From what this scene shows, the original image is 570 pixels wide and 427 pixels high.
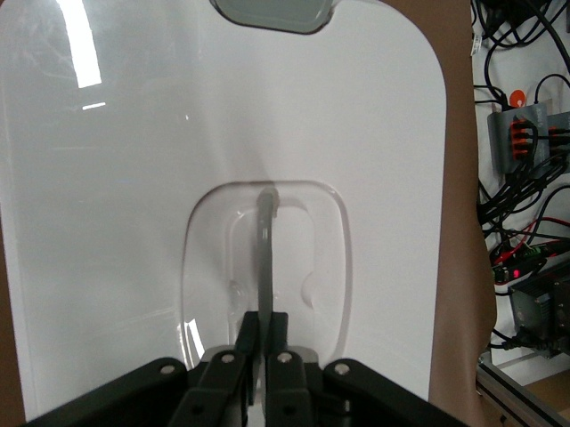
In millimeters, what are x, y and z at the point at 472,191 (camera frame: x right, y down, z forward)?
(289, -40, 536)

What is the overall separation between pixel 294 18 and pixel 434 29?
0.374 metres

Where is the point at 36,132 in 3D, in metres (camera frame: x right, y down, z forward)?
(-0.119, -0.040, 0.162)

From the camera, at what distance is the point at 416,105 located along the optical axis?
0.699 ft

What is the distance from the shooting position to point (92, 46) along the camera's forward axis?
0.539ft

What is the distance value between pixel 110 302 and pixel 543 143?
56.4 centimetres

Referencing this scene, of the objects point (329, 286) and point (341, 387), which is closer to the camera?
point (341, 387)

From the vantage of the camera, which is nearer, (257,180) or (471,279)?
(257,180)

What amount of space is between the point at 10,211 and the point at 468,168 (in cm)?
55.0

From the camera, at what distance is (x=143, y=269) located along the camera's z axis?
0.186 meters

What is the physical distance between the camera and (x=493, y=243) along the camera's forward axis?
562mm

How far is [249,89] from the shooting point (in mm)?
189

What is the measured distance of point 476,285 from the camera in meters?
0.557

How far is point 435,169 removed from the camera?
224 millimetres

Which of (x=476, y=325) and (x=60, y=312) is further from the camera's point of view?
(x=476, y=325)

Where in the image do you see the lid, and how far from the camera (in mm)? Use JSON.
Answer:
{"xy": [265, 258], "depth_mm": 165}

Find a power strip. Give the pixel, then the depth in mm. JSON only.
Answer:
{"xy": [525, 133], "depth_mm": 483}

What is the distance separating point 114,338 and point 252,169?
118mm

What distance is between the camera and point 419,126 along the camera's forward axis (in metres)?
0.216
